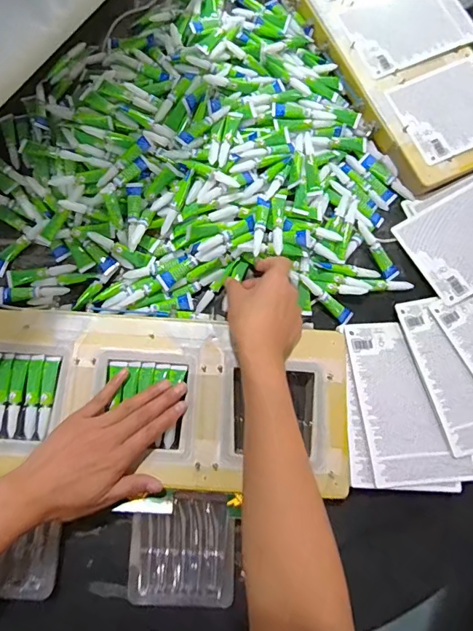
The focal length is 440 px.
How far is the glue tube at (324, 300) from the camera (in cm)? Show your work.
Edges: (299, 273), (348, 321)
Actual span ≈ 8.1 cm
Span in the image = √((348 − 299)² + (321 − 273)²) = 69 px
Depth = focal length × actual span / span in the image = 440 × 8.1 / 69 = 51.7 cm
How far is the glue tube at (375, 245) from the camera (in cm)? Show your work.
Edges: (356, 220), (396, 278)
Actual span ≈ 8.5 cm
Span in the image = √((396 − 356)² + (278 − 220)²) = 70 px
Depth = focal length × actual span / span in the image = 440 × 8.5 / 70 = 53.4 cm
